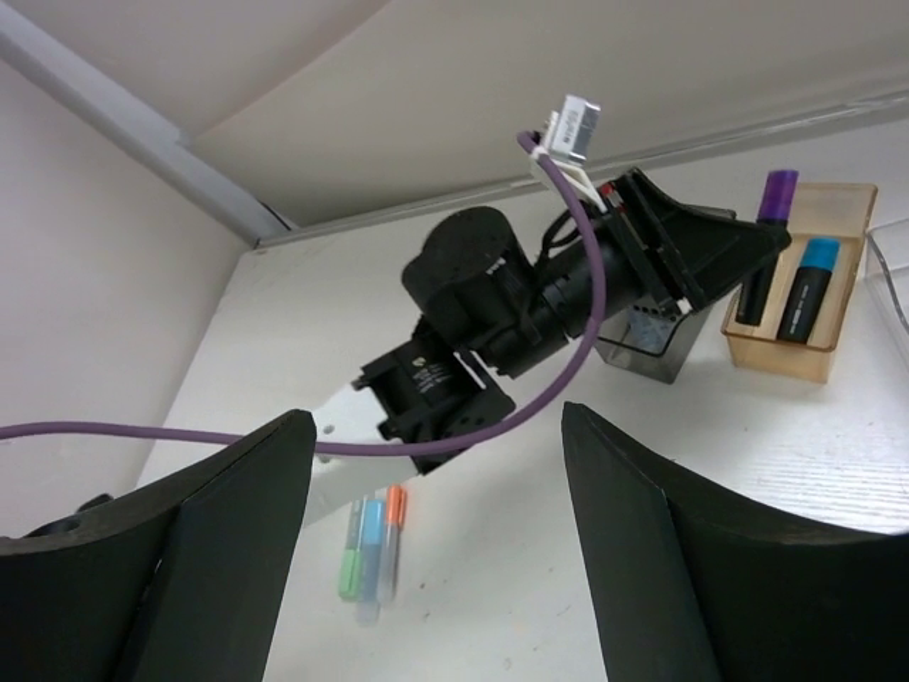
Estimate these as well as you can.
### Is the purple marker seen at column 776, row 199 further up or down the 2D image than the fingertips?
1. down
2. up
2

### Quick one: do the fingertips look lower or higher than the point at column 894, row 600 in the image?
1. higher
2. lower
1

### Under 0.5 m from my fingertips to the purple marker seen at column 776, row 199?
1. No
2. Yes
2

